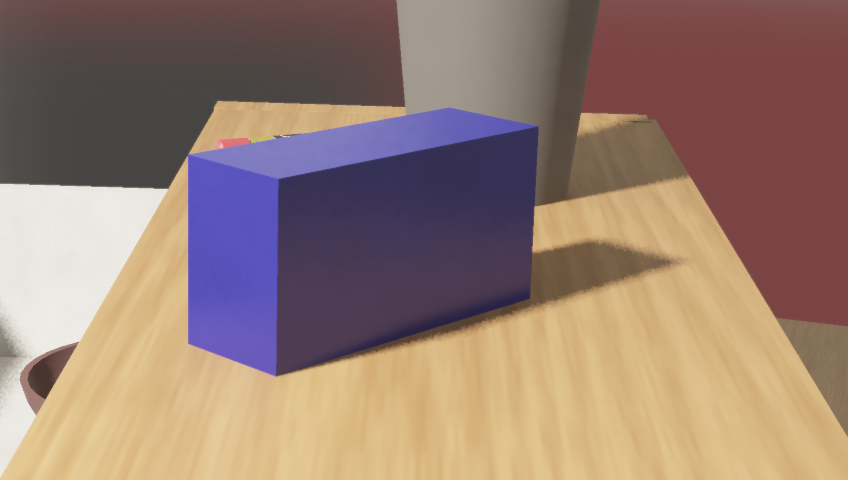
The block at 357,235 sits 18.7 inches from the camera.
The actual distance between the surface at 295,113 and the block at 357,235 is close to 12.6 inches.
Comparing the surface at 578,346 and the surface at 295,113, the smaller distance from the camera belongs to the surface at 578,346.
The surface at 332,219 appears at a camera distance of 18.3 inches.
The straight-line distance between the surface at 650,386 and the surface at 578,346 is 1.4 inches.
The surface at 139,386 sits 17.8 inches from the camera.
